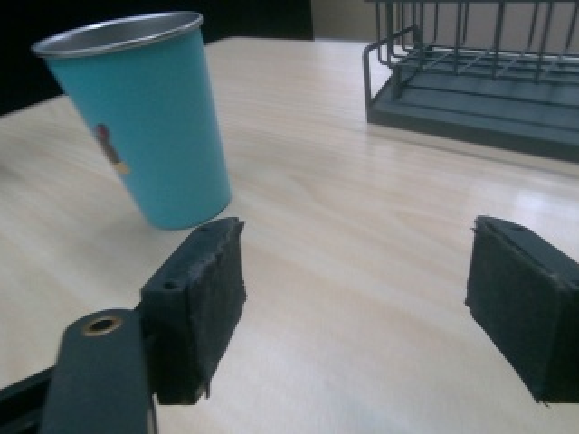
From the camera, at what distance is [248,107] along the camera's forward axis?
422mm

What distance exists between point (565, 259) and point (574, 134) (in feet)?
0.724

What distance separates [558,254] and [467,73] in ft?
0.937

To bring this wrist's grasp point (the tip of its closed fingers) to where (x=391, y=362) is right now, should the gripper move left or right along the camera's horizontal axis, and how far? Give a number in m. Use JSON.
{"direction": "right", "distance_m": 0.024}

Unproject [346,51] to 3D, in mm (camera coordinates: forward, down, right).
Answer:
(540, -230, 80)

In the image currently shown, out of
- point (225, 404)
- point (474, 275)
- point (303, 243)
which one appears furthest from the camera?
point (303, 243)

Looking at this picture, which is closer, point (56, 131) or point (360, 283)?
point (360, 283)

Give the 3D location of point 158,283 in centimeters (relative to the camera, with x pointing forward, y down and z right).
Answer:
(6.7, 1.1, -2.2)

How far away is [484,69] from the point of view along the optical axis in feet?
1.032

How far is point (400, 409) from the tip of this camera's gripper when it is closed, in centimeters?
7.5

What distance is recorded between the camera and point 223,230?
0.091 meters

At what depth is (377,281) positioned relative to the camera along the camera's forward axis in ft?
0.642

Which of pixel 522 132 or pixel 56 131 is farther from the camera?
pixel 56 131

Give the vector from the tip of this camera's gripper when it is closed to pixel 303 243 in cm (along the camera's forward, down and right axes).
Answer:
(11.8, 0.7, -1.0)

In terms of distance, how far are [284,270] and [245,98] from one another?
0.284 metres

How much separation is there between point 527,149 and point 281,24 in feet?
4.595

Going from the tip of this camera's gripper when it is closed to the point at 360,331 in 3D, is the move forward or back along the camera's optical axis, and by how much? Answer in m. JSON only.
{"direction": "forward", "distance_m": 0.062}

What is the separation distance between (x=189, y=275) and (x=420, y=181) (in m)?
0.219

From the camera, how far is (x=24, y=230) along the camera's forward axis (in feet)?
0.961

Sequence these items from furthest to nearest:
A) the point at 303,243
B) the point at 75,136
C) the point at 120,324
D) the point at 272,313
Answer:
the point at 75,136, the point at 303,243, the point at 272,313, the point at 120,324

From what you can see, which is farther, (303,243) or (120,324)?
(303,243)

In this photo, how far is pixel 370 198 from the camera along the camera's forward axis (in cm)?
25.4

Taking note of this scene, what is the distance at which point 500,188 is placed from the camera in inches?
9.35

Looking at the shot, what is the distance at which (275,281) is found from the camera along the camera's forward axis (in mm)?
209

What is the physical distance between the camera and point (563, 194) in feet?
0.730

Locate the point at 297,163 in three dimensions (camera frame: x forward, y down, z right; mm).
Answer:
(307, -42, 7)

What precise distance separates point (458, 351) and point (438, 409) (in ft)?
0.088
